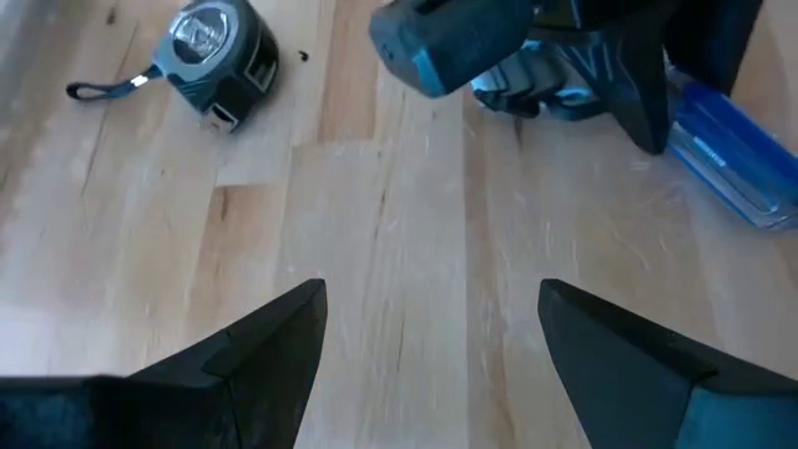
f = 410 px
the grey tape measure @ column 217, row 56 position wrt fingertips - 3.9 in left, 2.6 in up and 4.5 in forward.
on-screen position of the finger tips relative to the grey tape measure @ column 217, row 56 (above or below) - Below.
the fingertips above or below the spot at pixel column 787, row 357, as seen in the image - Above.
